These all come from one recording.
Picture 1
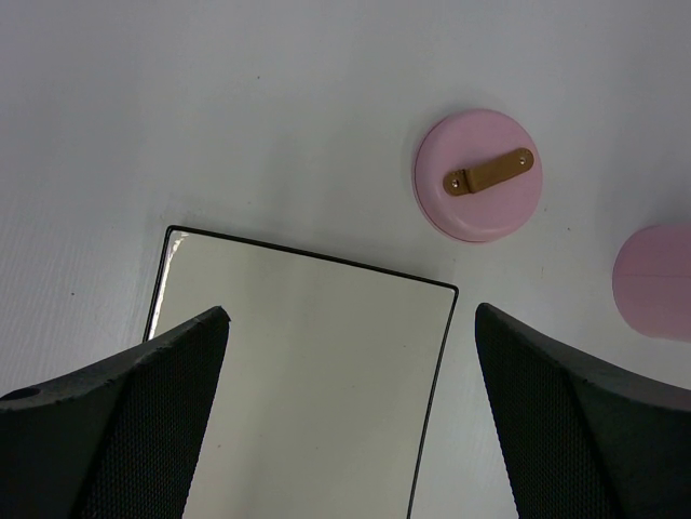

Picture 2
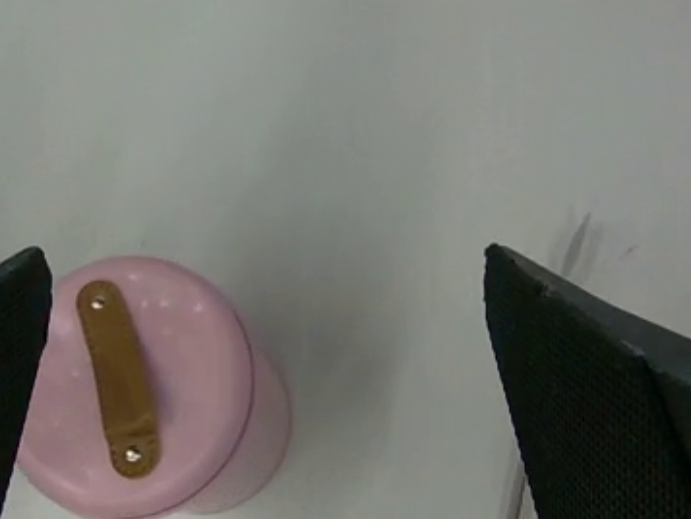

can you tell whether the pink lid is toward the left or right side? left
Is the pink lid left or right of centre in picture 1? right
